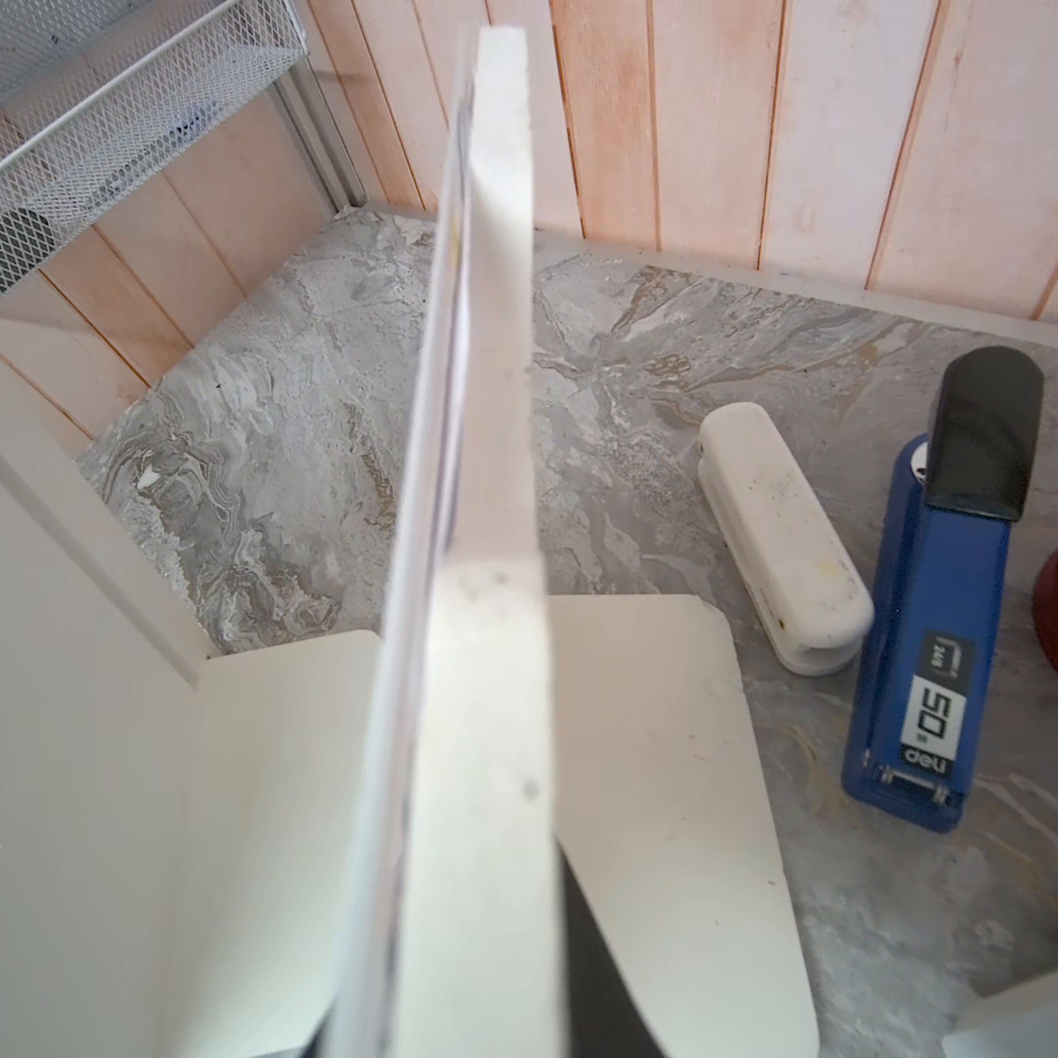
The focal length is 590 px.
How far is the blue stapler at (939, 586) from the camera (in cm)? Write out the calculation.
Actual span ≈ 15.3 cm
Edge pixels: (896, 814), (985, 348)
Apparent span = √((985 - 896)² + (814 - 348)²) = 474 px
Depth = focal length · actual span / apparent span = 590 · 15.3 / 474 = 19.0 cm
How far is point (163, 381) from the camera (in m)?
0.526
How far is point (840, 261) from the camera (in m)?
0.341
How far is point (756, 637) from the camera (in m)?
0.243
